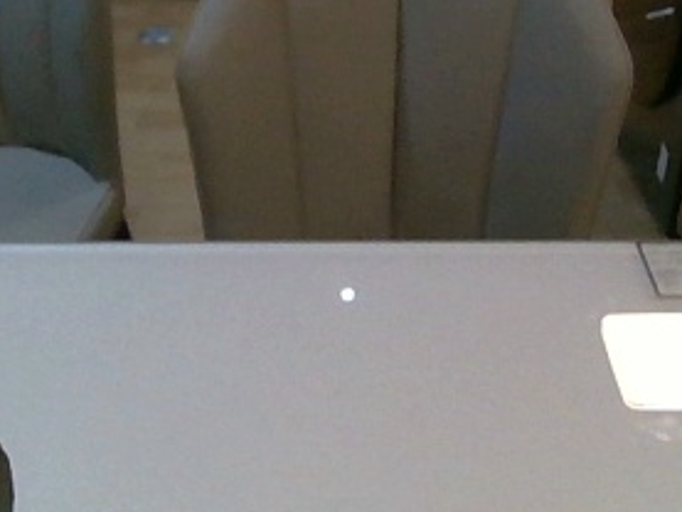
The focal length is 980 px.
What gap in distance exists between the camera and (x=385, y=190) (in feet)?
3.774

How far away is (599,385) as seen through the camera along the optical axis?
659 mm

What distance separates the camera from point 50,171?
1500 millimetres

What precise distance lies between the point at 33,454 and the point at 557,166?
25.84 inches

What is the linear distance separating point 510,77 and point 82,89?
63.3 cm

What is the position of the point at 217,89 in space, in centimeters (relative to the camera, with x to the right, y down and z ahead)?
(-12.7, -17.0, 100.7)

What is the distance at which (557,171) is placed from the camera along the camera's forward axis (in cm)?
105.6

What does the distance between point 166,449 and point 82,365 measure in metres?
0.107

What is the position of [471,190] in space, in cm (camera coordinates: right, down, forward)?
(14.9, -7.5, 112.8)

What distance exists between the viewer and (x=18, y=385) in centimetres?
65.5

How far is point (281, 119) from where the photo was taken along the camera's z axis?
3.505 ft

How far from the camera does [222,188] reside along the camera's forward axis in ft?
3.450

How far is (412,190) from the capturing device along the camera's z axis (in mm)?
1148

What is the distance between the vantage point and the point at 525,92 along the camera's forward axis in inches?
41.23

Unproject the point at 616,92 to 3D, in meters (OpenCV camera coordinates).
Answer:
(0.280, -0.166, 0.998)
